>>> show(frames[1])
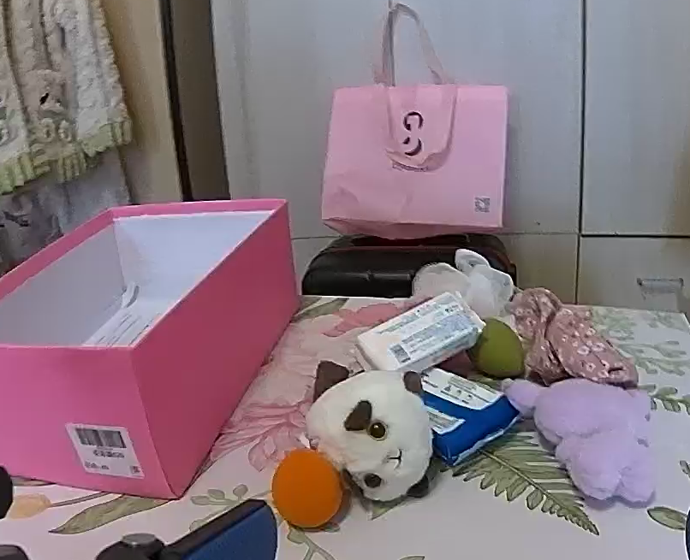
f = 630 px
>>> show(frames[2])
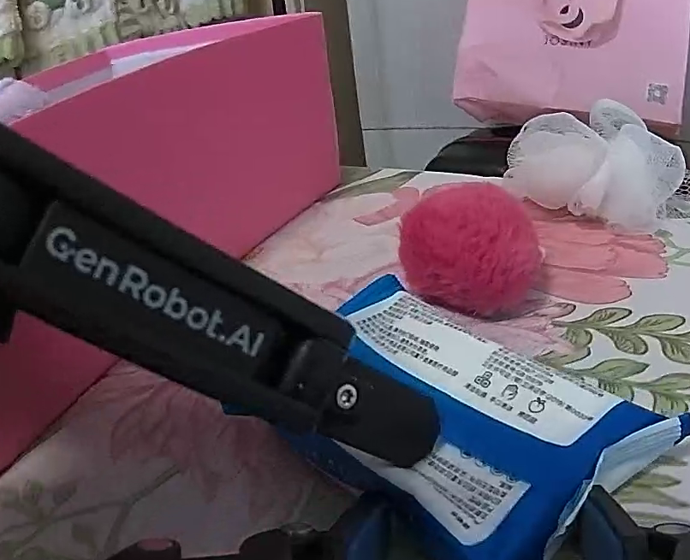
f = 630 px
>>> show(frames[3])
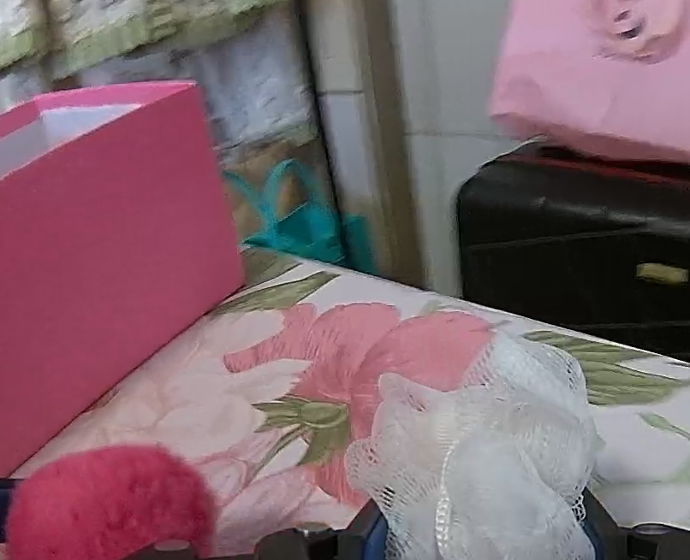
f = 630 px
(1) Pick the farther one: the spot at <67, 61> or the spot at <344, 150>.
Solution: the spot at <344, 150>
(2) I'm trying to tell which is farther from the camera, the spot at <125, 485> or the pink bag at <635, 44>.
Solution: the pink bag at <635, 44>
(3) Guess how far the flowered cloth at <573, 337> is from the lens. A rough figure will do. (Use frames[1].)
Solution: 40 centimetres
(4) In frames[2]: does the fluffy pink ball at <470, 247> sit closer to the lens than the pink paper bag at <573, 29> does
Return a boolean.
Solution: true
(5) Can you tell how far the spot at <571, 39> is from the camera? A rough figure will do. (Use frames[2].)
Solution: 76 centimetres
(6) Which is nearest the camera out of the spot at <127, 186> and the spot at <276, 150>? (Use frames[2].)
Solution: the spot at <127, 186>
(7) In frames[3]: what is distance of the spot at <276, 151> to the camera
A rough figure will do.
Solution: 125 centimetres
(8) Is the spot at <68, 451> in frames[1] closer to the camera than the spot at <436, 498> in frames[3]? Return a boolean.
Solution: false
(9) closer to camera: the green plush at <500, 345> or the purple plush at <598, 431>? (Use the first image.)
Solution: the purple plush
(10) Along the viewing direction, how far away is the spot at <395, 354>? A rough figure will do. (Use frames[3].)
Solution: 26 centimetres
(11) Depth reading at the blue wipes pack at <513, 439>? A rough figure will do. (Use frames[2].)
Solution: 14 centimetres
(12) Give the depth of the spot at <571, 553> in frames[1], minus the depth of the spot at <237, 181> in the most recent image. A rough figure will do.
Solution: -87 centimetres
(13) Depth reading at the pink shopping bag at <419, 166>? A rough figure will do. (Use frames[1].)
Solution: 108 centimetres
